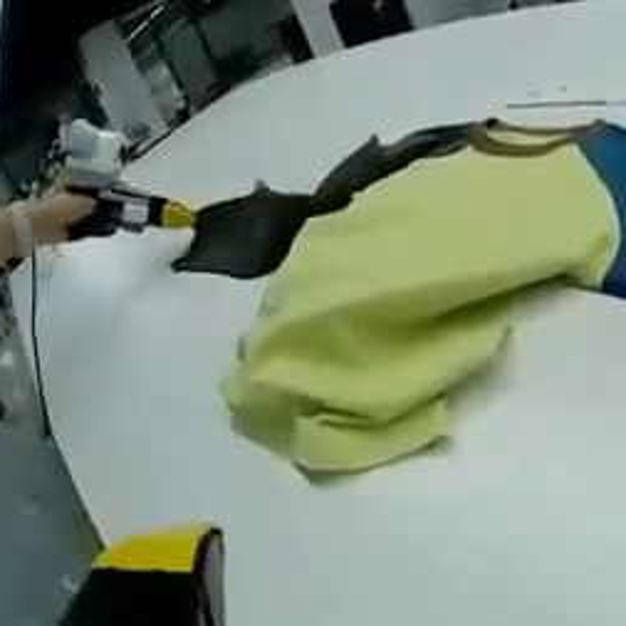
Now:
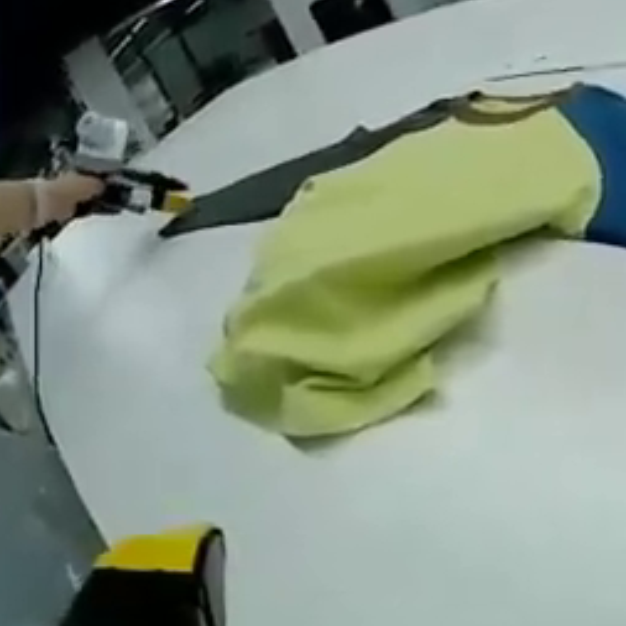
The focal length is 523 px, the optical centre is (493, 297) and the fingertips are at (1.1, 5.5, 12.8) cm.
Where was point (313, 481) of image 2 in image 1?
[322, 513]
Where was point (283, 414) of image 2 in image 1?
[294, 443]
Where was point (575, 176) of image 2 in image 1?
[594, 223]
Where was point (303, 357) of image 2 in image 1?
[317, 394]
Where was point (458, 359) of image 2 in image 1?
[470, 404]
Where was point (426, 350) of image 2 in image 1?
[440, 395]
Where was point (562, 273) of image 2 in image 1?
[577, 324]
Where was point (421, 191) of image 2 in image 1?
[441, 227]
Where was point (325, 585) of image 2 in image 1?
[333, 615]
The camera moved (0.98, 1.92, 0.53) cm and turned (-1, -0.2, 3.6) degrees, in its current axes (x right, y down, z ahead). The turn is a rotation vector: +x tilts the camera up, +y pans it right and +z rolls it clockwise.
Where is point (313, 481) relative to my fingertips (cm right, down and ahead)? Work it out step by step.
Match in image 1: (322, 513)
Lens distortion: too large to triangulate
Depth by eye: about 22.3 cm
Right of the camera: about -8.4 cm
Down from the camera: about 8.6 cm
Offset = (right, down, depth) - fingertips = (-8.4, 8.6, 22.3) - (1.1, 5.5, 12.8) = (-9.5, 3.1, 9.5) cm
Would the fingertips close on that exact spot? no
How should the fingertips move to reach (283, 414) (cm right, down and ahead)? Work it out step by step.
Match in image 1: (294, 443)
Lens distortion: too large to triangulate
Depth by eye: about 25.2 cm
Right of the camera: about -10.9 cm
Down from the camera: about 6.1 cm
Offset = (right, down, depth) - fingertips = (-10.9, 6.1, 25.2) - (1.1, 5.5, 12.8) = (-12.0, 0.6, 12.4) cm
Would the fingertips close on that exact spot? no
